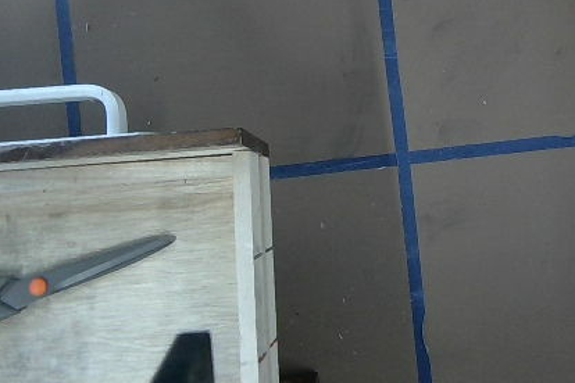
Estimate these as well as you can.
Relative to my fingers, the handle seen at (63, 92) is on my left.
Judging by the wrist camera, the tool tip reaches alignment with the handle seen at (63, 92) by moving up.
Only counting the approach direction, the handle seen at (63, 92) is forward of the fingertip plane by 205 millimetres.
